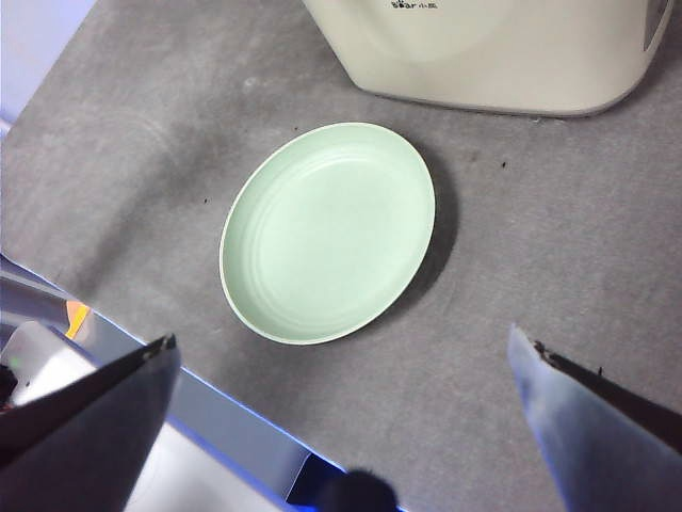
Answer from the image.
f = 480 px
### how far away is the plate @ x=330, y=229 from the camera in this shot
0.410 meters

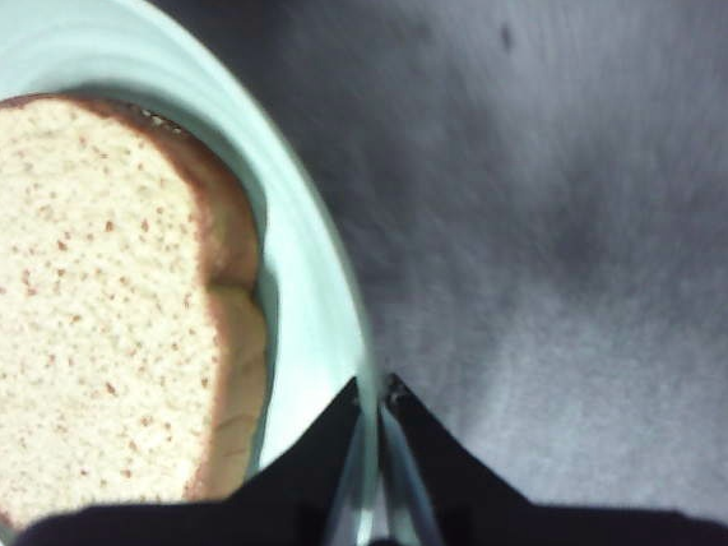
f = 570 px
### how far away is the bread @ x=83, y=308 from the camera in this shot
0.169 meters

